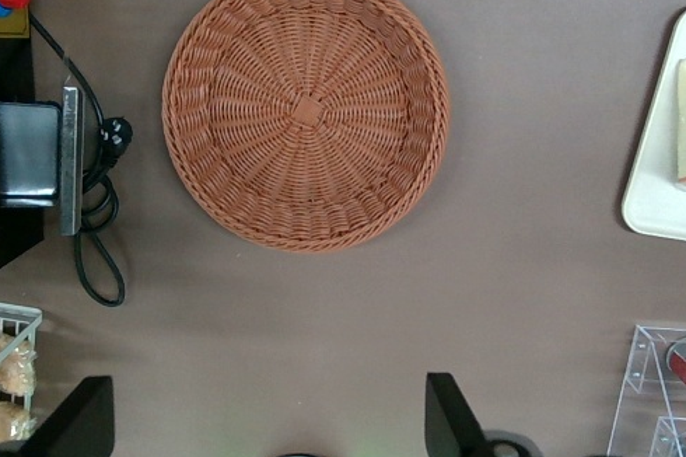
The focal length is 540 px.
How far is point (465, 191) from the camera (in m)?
0.627
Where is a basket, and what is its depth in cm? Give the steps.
Location: (307, 96)
Edges: (163, 110), (448, 110)
Size in the image = 448 - 163 = 285 px
True size: about 28.8 cm
Distance = focal length * true size / size in the image = 540 * 28.8 / 285 = 54.6 cm
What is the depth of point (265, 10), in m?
0.557
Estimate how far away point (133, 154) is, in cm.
61.2
